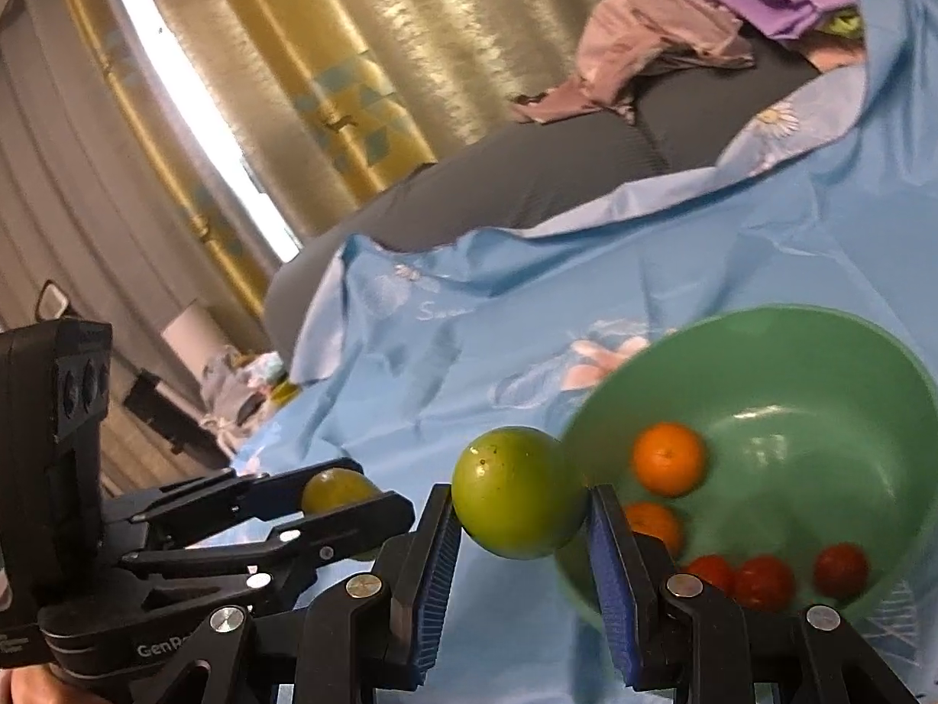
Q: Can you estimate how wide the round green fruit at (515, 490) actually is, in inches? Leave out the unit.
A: 1.2
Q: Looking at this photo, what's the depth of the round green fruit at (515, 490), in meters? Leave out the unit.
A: 0.103
